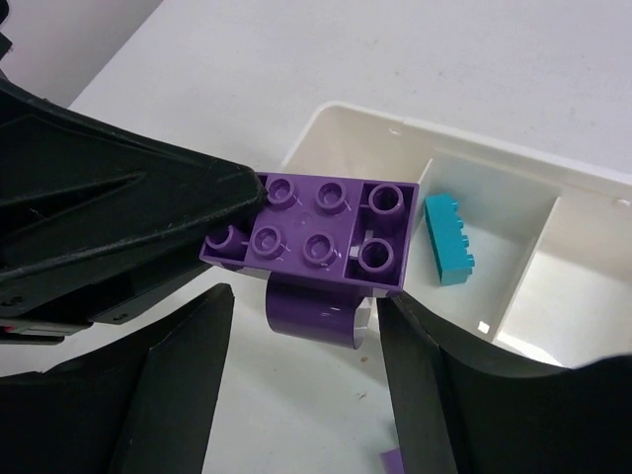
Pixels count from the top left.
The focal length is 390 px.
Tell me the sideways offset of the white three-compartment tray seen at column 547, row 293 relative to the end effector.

right by 17.5cm

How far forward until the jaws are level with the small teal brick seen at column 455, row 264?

8.2cm

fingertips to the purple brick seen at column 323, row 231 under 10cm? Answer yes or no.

yes

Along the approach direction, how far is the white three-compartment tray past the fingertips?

7.1cm

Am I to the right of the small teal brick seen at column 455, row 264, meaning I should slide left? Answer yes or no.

no

